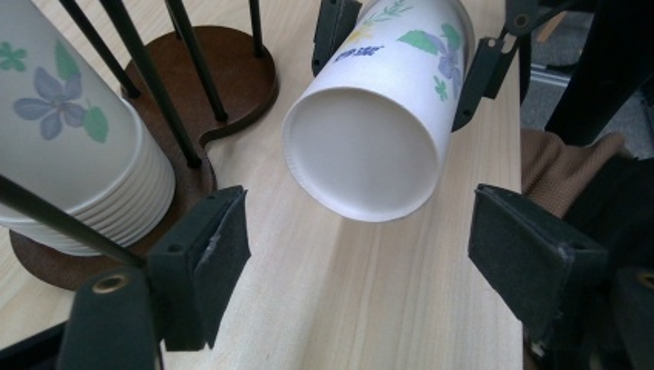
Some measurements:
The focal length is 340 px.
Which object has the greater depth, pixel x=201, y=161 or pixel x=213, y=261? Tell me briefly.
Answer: Pixel x=201, y=161, by depth.
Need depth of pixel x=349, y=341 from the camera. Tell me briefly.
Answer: Depth: 16.8 cm.
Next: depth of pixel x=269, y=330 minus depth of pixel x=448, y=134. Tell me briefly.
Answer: Roughly 6.2 cm farther from the camera.
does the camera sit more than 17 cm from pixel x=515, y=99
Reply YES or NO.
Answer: YES
